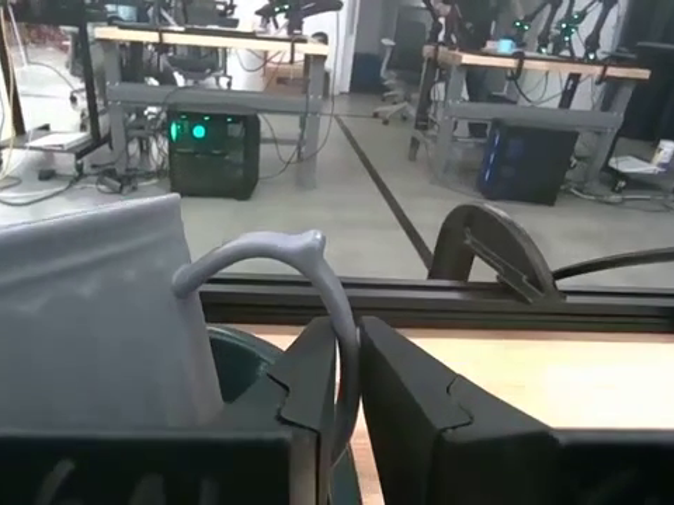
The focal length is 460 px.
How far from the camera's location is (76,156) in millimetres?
2750

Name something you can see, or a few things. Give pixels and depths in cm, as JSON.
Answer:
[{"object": "handle", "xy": [271, 247], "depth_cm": 9.3}]

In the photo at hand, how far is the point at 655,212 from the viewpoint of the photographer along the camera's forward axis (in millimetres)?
3359

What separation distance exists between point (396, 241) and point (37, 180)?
7.028ft

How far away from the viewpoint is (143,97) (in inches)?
105.74

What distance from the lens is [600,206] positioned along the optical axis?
10.972 feet

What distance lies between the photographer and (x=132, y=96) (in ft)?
8.823

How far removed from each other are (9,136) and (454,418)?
3651 mm

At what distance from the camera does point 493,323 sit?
28.1cm

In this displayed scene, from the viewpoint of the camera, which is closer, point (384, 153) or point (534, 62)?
point (534, 62)

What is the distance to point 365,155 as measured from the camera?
3.893 metres

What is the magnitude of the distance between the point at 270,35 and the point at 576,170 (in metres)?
2.553

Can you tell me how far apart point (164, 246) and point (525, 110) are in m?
3.488

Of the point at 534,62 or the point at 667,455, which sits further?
the point at 534,62

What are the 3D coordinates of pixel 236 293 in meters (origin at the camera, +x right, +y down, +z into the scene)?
(-0.057, 0.023, 0.255)

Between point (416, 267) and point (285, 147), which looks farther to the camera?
point (285, 147)

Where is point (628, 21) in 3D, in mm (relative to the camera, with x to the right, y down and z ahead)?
(2156, -1716, 3569)

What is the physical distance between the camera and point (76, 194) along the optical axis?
2.510m
